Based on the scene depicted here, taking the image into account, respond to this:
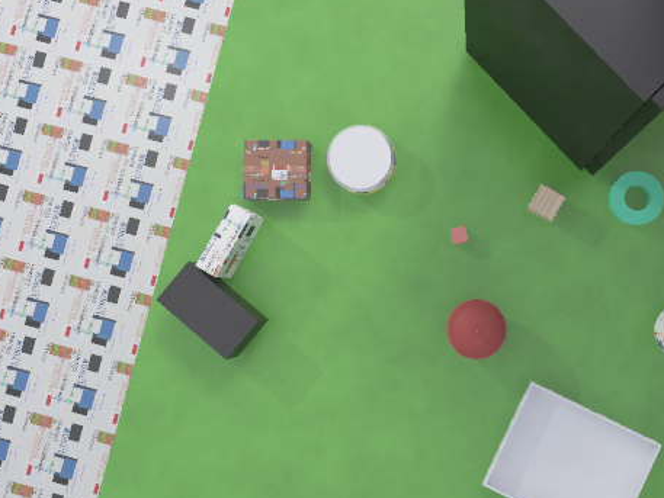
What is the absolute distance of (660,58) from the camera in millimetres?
655

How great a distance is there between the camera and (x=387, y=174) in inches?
41.75

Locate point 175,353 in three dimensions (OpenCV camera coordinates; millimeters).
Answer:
(-198, 133, 1129)

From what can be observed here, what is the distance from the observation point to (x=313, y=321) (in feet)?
3.61

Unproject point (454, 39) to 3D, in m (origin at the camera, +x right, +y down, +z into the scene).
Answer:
(0.157, -0.270, 1.088)

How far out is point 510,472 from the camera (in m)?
1.05

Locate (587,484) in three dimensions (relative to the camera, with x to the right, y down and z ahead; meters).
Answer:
(0.314, 0.290, 1.033)

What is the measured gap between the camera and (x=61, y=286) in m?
2.00

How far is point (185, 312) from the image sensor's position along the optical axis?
1072 mm

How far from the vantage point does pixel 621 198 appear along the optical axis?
102.6 centimetres

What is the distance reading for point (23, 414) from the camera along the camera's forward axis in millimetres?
2005

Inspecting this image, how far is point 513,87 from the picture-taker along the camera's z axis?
1013 millimetres
